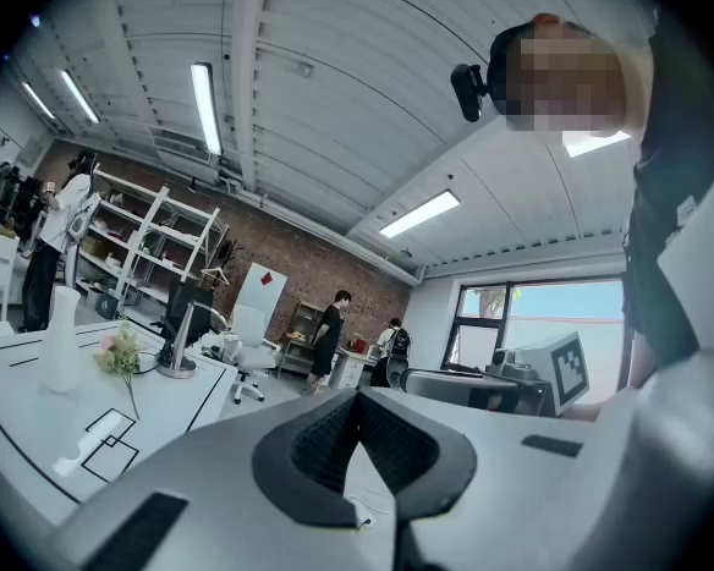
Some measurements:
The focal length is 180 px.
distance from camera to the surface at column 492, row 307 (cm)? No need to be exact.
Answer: 267 cm.
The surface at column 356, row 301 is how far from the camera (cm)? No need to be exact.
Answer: Looks like 359 cm.
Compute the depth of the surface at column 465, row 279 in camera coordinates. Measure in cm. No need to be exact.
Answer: I'd say 305 cm.
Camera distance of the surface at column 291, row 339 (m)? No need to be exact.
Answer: It's about 2.71 m away.
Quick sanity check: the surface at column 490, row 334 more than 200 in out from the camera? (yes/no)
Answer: No
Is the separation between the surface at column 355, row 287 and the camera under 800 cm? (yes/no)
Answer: Yes
